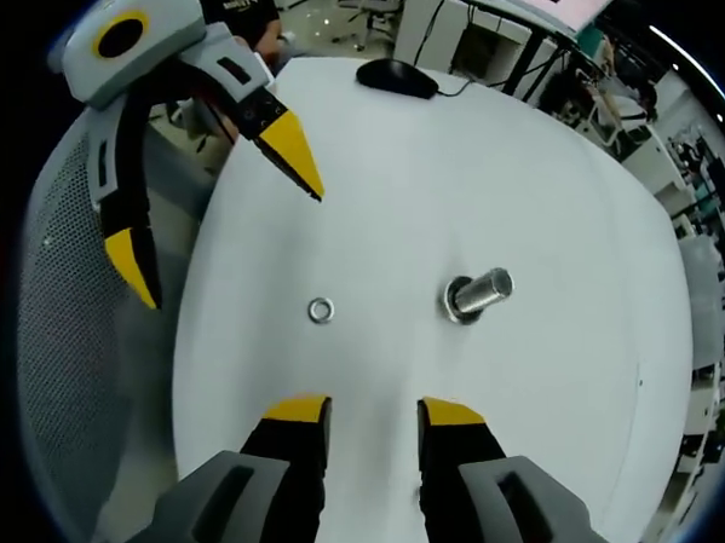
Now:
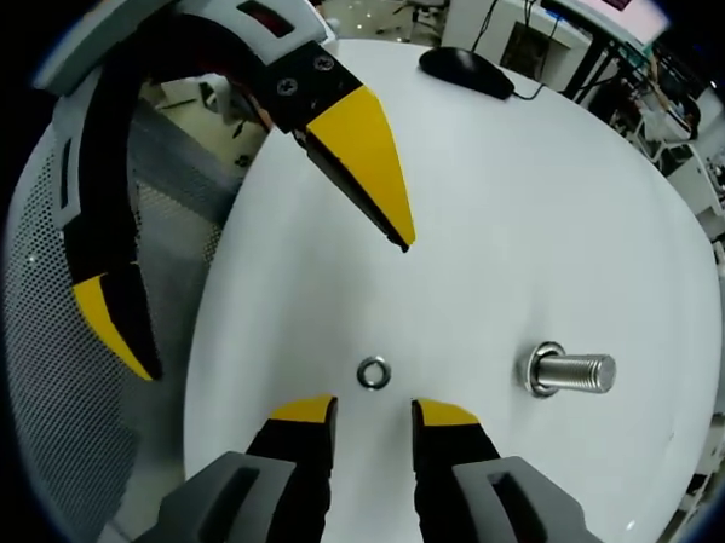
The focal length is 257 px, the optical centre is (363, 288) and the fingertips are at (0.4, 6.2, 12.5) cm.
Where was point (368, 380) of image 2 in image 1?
[314, 314]
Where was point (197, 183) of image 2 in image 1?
[182, 183]
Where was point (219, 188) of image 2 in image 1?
[199, 185]
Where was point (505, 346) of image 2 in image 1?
[428, 286]
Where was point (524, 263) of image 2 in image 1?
[440, 220]
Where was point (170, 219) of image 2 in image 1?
[159, 213]
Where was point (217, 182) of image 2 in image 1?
[197, 182]
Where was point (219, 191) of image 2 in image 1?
[199, 188]
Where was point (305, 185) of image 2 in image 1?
[266, 174]
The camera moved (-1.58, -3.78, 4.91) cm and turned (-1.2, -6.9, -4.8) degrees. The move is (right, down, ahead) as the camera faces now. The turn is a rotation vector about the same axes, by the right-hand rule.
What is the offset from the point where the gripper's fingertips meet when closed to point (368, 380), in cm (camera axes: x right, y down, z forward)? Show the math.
Match in image 1: (314, 314)
Lens distortion: small
Without the rotation = (314, 314) rotated by (1.2, 6.9, 4.8) degrees = (344, 305)
Parallax in y = 305 - 380 = -75 px
Pixels from centre = 305 - 288 = 17 px
Depth = (focal length * move down - pixels from centre * move ahead) / parallax = (257 * (-3.78) - 17 * 4.91) / (-75) = (-971.46 - 83.47) / (-75) = -1054.93 / (-75) = 14.1 cm
Right of the camera ~ 0.3 cm
Down from the camera ~ 5.2 cm
From the fingertips = (right, down, depth) - fingertips = (0.3, 5.2, 14.1) - (0.4, 6.2, 12.5) = (-0.1, -1.0, 1.6) cm
If I closed now, would that point be between the fingertips? maybe
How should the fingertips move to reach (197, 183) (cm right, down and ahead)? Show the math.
Match in image 1: (182, 183)
Lens distortion: too large to triangulate
Depth ~ 14.7 cm
Right of the camera ~ -12.1 cm
Down from the camera ~ -7.7 cm
From the fingertips = (right, down, depth) - fingertips = (-12.1, -7.7, 14.7) - (0.4, 6.2, 12.5) = (-12.5, -13.9, 2.2) cm
If I closed now, would that point be between the fingertips? no
